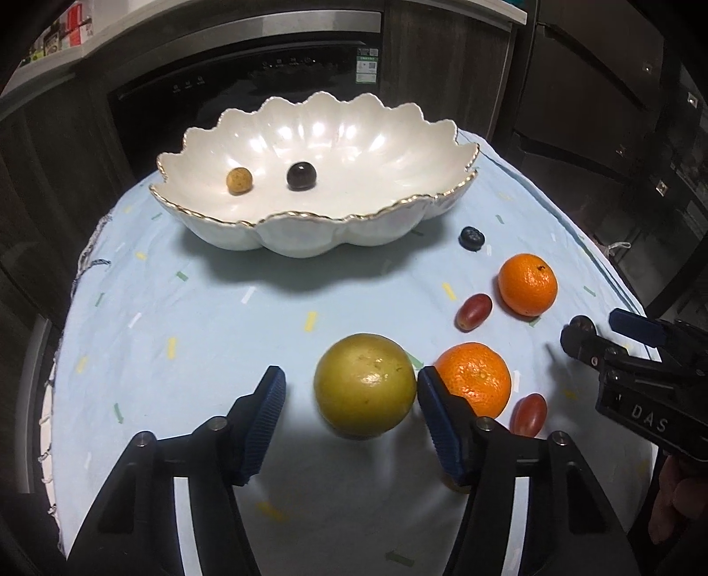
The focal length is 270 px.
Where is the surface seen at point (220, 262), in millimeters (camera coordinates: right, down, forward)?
(-101, -30, 192)

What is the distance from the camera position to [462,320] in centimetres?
15.9

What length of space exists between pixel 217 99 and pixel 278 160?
328 mm

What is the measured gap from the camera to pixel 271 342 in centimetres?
15.7

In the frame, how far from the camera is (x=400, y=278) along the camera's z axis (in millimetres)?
187

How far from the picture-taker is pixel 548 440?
61mm

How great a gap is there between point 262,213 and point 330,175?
3.39 inches

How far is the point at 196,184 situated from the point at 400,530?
0.30 m

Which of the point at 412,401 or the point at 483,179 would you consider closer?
the point at 412,401

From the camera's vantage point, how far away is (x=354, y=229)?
0.14 meters

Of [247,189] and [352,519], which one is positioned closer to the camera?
[352,519]

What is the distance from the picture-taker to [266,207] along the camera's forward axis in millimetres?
224

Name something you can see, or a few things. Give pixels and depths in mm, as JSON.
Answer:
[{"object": "tan fruit", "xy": [239, 180], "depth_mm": 226}, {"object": "white scalloped bowl", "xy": [354, 133], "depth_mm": 291}, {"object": "yellow-green round fruit", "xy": [365, 386], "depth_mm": 103}]

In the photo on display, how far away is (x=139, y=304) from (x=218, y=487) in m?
0.18

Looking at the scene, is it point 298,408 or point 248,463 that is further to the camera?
point 298,408

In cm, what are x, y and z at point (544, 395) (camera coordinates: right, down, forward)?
(12.3, 6.0, 13.4)

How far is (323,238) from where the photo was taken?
141 mm

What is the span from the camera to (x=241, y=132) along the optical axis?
25.6cm
